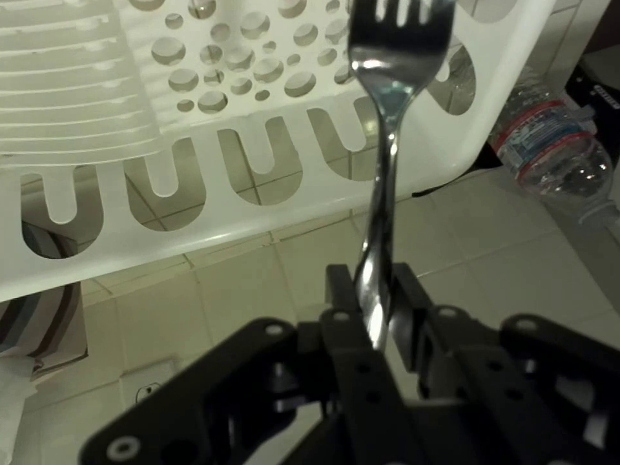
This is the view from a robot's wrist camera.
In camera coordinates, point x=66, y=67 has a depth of 30.3 cm.
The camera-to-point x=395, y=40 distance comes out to 15.4 cm.
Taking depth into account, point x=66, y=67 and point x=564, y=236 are 61.6 cm apart.
